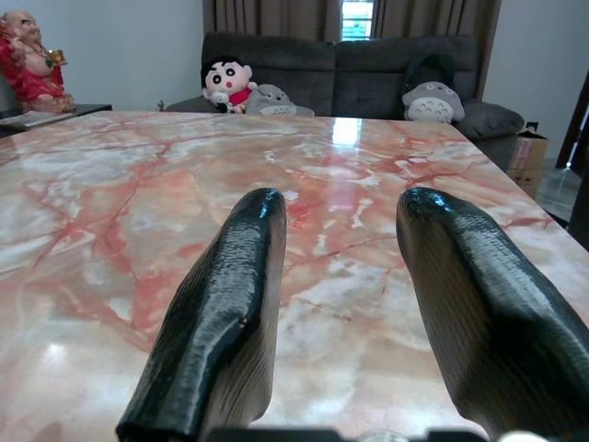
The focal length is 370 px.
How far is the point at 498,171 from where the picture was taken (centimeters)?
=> 55 cm.
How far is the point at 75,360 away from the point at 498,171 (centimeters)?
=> It comes to 56 cm.
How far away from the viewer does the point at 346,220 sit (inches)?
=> Around 15 in.
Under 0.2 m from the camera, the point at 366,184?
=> No.
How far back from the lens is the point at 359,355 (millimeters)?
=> I'd estimate 227 mm.
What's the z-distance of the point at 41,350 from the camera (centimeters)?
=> I'd say 23 cm.
